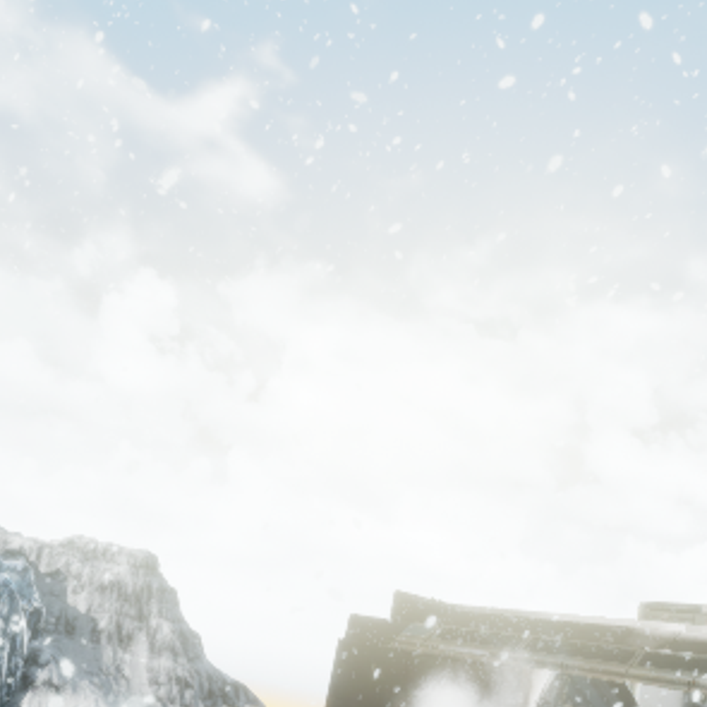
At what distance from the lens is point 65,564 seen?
2657 cm

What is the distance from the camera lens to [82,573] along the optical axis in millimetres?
26304

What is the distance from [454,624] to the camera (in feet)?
79.4

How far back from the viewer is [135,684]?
23.2 meters

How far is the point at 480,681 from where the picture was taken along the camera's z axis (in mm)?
19704

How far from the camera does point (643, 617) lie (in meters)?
22.7

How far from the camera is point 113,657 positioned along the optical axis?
931 inches

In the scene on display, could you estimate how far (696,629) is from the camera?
18701 millimetres

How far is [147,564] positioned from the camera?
2718 cm
